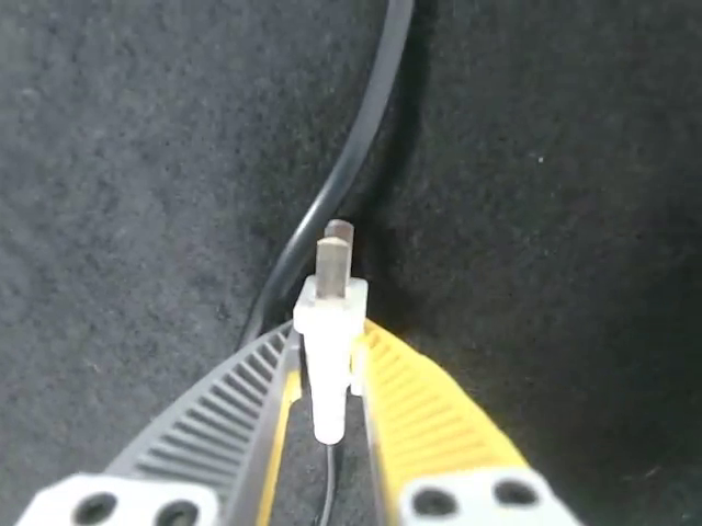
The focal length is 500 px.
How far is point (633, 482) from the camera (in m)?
0.14
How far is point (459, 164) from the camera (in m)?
0.12
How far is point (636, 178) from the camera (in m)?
0.12
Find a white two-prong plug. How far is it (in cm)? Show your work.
Location: (331, 301)
Edge pixels: (294, 325), (356, 336)
Size in pixels = √((356 - 294)² + (336 - 325)²) = 63 px
Real size ≈ 1.4 cm
Distance = focal length · real size / size in pixels = 500 · 1.4 / 63 = 11.1 cm
